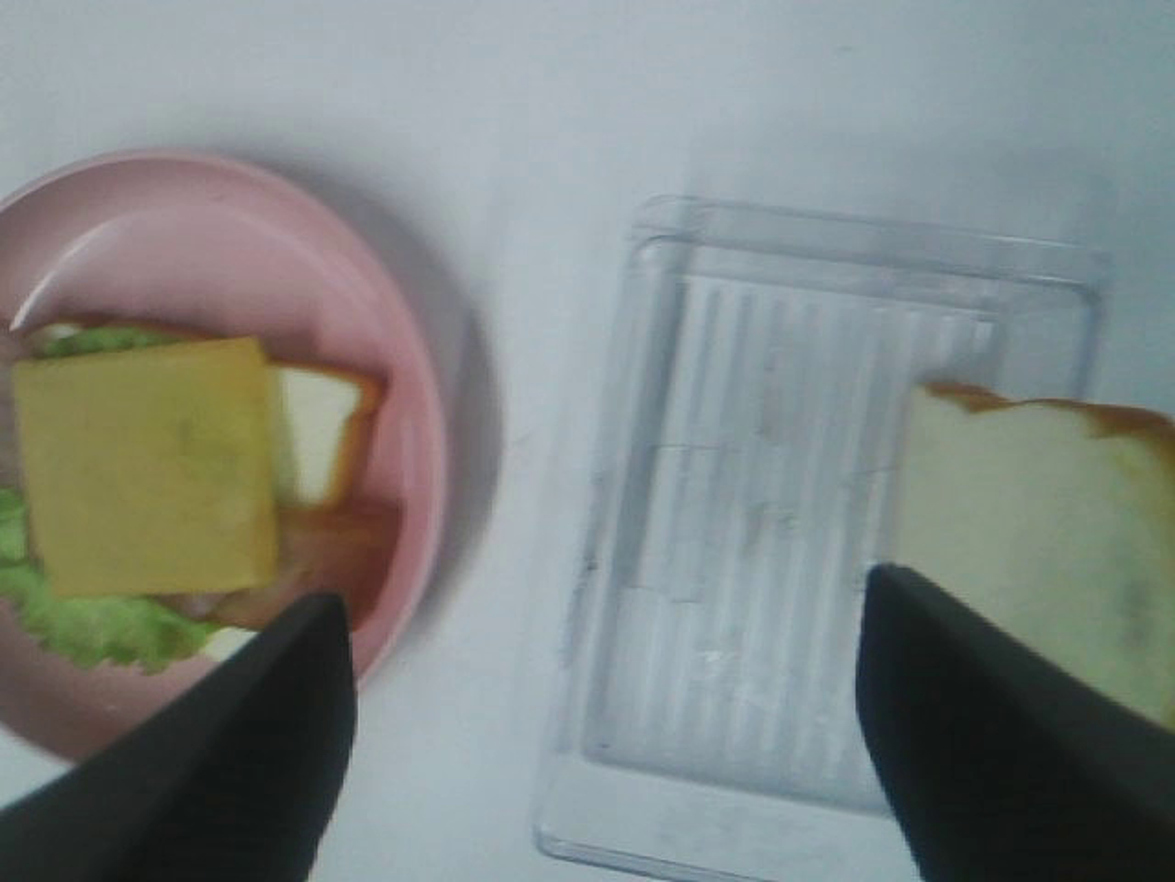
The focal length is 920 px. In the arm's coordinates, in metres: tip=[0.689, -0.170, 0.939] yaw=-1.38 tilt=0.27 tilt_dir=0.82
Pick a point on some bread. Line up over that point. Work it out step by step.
Bread: pixel (1034, 504)
Going straight down, the gripper lands at: (668, 417)
Gap right in the image: about 0.094 m
Gap up in the image: about -0.006 m
Image right, in the arm's axes = (cos(yaw), sin(yaw)) = (cos(-1.38), sin(-1.38)) = (0.190, -0.982)
Image up, in the arm's axes = (-sin(yaw), cos(yaw)) = (0.982, 0.190)
Move = gap right * image right + gap up * image up = 0.094 * (0.190, -0.982) + (-0.006) * (0.982, 0.190) = (0.012, -0.093) m
New position = tip + move = (0.689, -0.170) + (0.012, -0.093) = (0.701, -0.263) m
Distance to move = sqrt(0.012^2 + (-0.093)^2) = 0.094 m
Lined up already (within 0.02 m)? 0.094 >= 0.02, so no
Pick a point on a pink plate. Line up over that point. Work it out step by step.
Pink plate: pixel (193, 239)
Going straight down, the gripper lands at: (668, 417)
Gap right in the image: about -0.167 m
Gap up in the image: about 0.059 m
Image right, in the arm's axes = (cos(yaw), sin(yaw)) = (cos(-1.38), sin(-1.38)) = (0.190, -0.982)
Image up, in the arm's axes = (-sin(yaw), cos(yaw)) = (0.982, 0.190)
Move = gap right * image right + gap up * image up = -0.167 * (0.190, -0.982) + 0.059 * (0.982, 0.190) = (0.026, 0.175) m
New position = tip + move = (0.689, -0.170) + (0.026, 0.175) = (0.715, 0.005) m
Distance to move = sqrt(0.026^2 + 0.175^2) = 0.177 m
Lined up already (within 0.02 m)? 0.177 >= 0.02, so no
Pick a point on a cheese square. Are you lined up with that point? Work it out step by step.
Cheese square: pixel (144, 441)
Going straight down, the gripper lands at: (668, 417)
Gap right in the image: about -0.171 m
Gap up in the image: about -0.008 m
Image right, in the arm's axes = (cos(yaw), sin(yaw)) = (cos(-1.38), sin(-1.38)) = (0.190, -0.982)
Image up, in the arm's axes = (-sin(yaw), cos(yaw)) = (0.982, 0.190)
Move = gap right * image right + gap up * image up = -0.171 * (0.190, -0.982) + (-0.008) * (0.982, 0.190) = (-0.040, 0.166) m
New position = tip + move = (0.689, -0.170) + (-0.040, 0.166) = (0.649, -0.004) m
Distance to move = sqrt((-0.040)^2 + 0.166^2) = 0.171 m
Lined up (within 0.02 m)? 0.171 >= 0.02, so no
